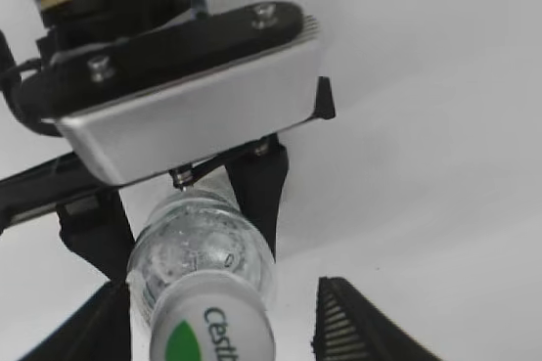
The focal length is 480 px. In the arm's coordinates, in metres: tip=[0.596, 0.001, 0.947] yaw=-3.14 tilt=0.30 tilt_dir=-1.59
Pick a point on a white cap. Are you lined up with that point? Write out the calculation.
White cap: pixel (211, 355)
Going straight down, the gripper lands at: (226, 315)
Gap right in the picture ≈ -0.004 m
Gap up in the picture ≈ -0.006 m
Picture right, in the arm's axes = (cos(yaw), sin(yaw)) = (cos(-3.14), sin(-3.14)) = (-1.000, -0.002)
Picture up, in the arm's axes = (-sin(yaw), cos(yaw)) = (0.002, -1.000)
Move = gap right × picture right + gap up × picture up = -0.004 × (-1.000, -0.002) + (-0.006) × (0.002, -1.000) = (0.004, 0.006) m
Target = tip + move = (0.596, 0.001) + (0.004, 0.006) = (0.600, 0.007) m
Length of the move = √(0.004² + 0.006²) = 0.007 m
Lined up (within 0.02 m)? 0.007 < 0.02, so yes
